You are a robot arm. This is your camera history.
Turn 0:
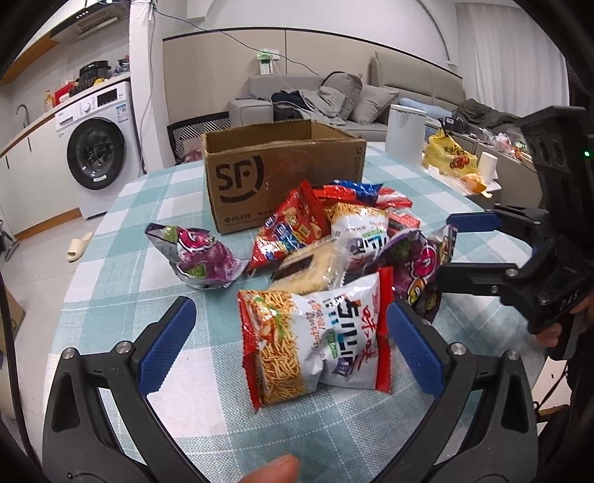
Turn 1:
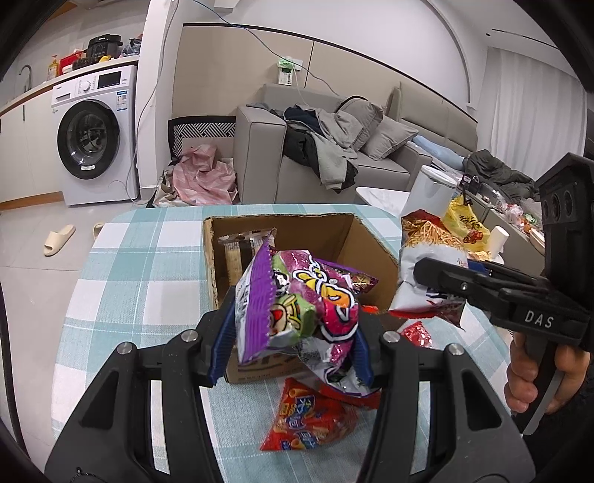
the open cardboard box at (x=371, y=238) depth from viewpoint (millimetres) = 307
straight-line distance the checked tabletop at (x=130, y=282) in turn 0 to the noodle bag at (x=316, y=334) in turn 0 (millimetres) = 239
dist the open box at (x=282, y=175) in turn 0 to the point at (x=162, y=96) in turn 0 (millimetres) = 1926
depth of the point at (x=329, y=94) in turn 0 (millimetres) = 1551
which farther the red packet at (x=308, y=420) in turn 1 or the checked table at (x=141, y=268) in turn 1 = checked table
